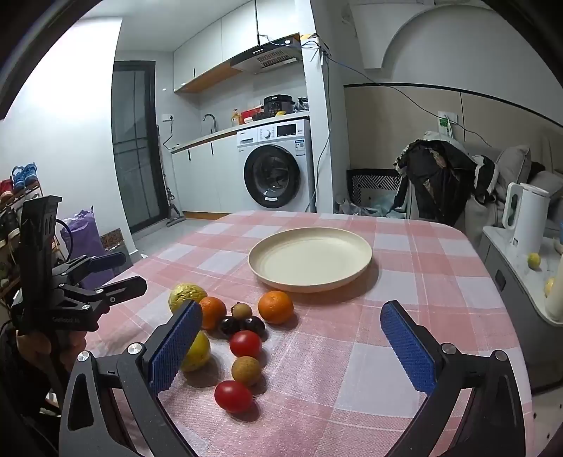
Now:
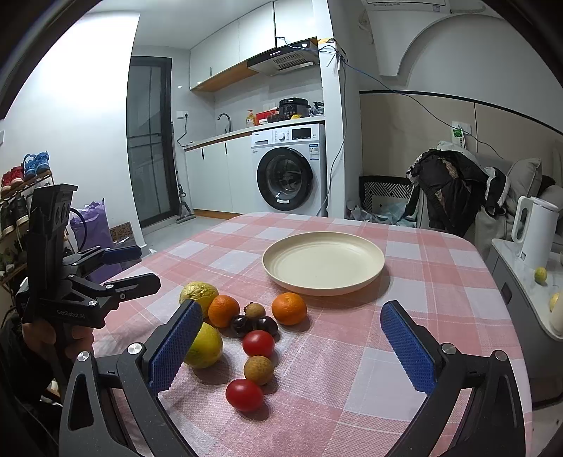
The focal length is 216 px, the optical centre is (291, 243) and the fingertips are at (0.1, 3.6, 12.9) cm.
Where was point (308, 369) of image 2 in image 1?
[297, 368]
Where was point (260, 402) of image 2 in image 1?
[250, 403]
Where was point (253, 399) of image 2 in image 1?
[242, 400]
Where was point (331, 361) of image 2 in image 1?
[320, 358]
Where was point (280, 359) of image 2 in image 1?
[269, 358]
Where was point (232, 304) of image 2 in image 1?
[219, 305]
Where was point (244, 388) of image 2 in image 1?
[232, 389]
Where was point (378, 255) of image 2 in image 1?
[365, 248]
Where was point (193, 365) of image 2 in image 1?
[182, 368]
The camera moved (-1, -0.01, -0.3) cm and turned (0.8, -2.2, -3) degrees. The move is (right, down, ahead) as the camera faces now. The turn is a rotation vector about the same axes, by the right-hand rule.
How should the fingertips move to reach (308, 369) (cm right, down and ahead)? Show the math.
In image 1: (297, 368)
Lens distortion: too large to triangulate
Estimated depth ≈ 17.6 cm
Right of the camera ≈ 1.5 cm
Down from the camera ≈ 11.8 cm
From the fingertips = (right, down, depth) - fingertips = (1.5, 11.8, 17.6) - (0.1, 3.6, 12.9) = (1.4, 8.2, 4.7) cm
If I closed now, would that point be between the fingertips? no
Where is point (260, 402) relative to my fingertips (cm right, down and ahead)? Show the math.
In image 1: (250, 403)
Lens distortion: too large to triangulate
Estimated depth ≈ 13.1 cm
Right of the camera ≈ -2.4 cm
Down from the camera ≈ 12.2 cm
From the fingertips = (right, down, depth) - fingertips = (-2.4, 12.2, 13.1) - (0.1, 3.6, 12.9) = (-2.5, 8.6, 0.2) cm
If I closed now, would that point be between the fingertips? no
